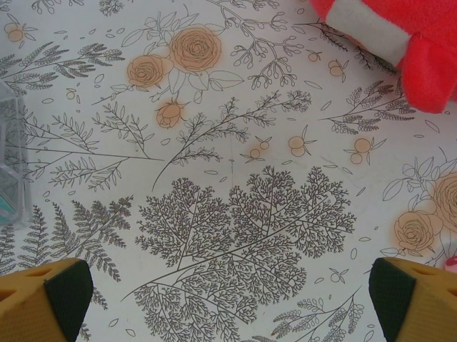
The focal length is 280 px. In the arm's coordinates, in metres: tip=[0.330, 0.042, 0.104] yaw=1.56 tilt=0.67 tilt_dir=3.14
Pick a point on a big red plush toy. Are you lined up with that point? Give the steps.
Big red plush toy: pixel (411, 33)
Spot straight below the gripper: (232, 252)
Offset right in the picture ≈ 0.108 m
Offset up in the picture ≈ 0.126 m
Picture right, in the arm's axes = (cos(yaw), sin(yaw)) = (cos(1.56), sin(1.56)) = (0.011, 1.000)
Picture up, in the arm's axes = (-sin(yaw), cos(yaw)) = (-1.000, 0.011)
Move = offset right * picture right + offset up * picture up = 0.108 * (0.011, 1.000) + 0.126 * (-1.000, 0.011) = (-0.125, 0.109) m
Goal = tip + move = (0.330, 0.042) + (-0.125, 0.109) = (0.205, 0.151) m
Distance to move = sqrt((-0.125)^2 + 0.109^2) = 0.166 m
Lined up (within 0.02 m)? 0.166 >= 0.02, so no
